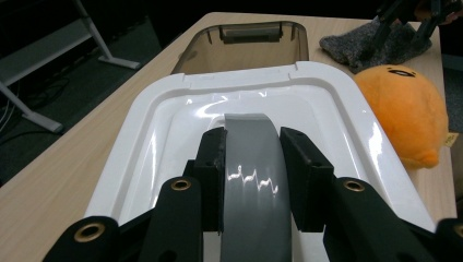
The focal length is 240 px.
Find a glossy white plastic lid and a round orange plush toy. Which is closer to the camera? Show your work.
Glossy white plastic lid: at (164, 126), depth ≈ 20.6 cm
Round orange plush toy: at (407, 117), depth ≈ 24.3 cm
Depths: 20.6 < 24.3
Closer to the camera: glossy white plastic lid
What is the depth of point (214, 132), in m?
0.102
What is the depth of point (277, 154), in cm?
9.4
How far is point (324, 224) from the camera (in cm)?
7.8
